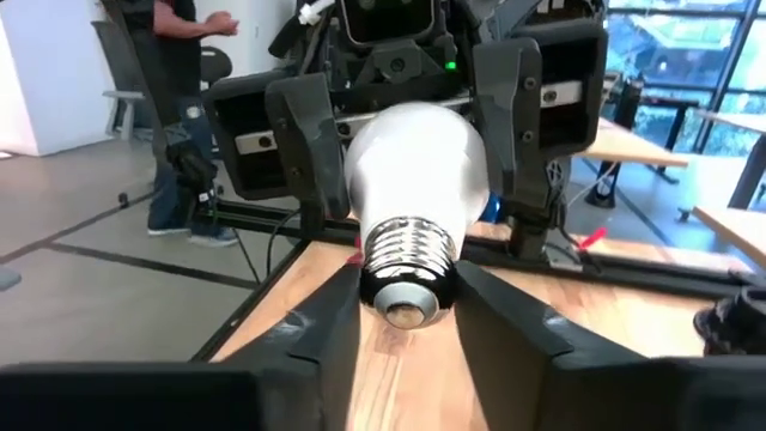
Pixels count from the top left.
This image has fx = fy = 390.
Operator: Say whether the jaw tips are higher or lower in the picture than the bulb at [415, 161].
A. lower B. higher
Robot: A.
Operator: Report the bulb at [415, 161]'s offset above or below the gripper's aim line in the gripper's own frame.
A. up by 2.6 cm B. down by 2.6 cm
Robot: A.
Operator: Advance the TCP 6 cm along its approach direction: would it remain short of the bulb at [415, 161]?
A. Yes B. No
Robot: B.
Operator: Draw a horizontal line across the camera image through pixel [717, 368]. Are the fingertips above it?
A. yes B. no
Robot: A.
